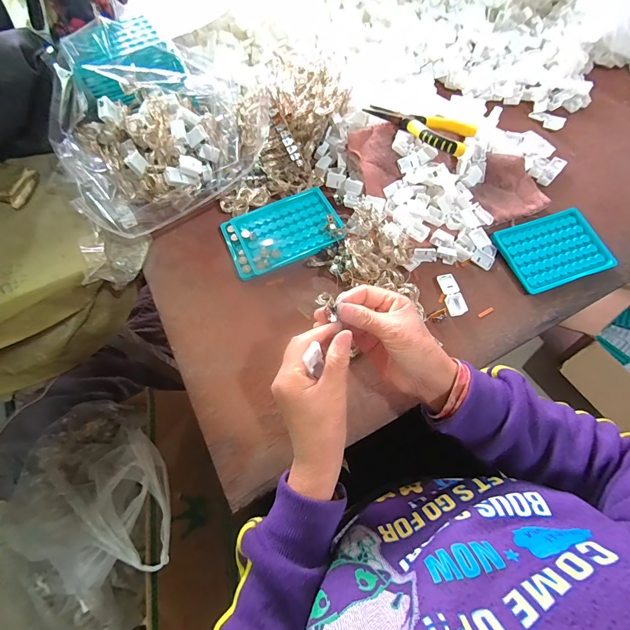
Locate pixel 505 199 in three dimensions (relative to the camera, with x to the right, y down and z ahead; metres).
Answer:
(0.273, -0.166, 0.474)

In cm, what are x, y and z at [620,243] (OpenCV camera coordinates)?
(42.9, -10.0, 46.3)

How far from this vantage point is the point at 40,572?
57.8 centimetres

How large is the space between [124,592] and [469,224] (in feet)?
2.561

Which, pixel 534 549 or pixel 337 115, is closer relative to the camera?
pixel 534 549

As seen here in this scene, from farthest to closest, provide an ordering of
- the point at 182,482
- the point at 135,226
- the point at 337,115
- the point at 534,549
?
the point at 182,482 → the point at 337,115 → the point at 135,226 → the point at 534,549

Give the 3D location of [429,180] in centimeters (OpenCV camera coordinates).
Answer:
(15.8, -18.5, 45.6)

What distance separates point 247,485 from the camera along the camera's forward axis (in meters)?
0.328

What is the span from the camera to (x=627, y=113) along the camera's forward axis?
0.574 meters

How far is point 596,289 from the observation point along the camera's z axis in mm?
425

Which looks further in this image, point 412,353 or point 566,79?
point 566,79

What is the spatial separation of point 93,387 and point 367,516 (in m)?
0.699

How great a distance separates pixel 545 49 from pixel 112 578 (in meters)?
1.168

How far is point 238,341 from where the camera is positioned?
39.5cm

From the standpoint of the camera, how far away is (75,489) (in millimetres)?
512

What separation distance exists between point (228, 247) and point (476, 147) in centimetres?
38.4

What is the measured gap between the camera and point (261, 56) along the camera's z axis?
1.889 feet

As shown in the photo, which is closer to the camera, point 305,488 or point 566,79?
point 305,488

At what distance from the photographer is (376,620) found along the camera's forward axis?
21.2 cm

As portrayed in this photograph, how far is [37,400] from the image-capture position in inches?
27.51

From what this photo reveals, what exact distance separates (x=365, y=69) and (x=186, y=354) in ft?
1.787

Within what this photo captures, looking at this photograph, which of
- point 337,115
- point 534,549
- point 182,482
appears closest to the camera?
point 534,549

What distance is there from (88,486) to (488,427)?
23.24 inches
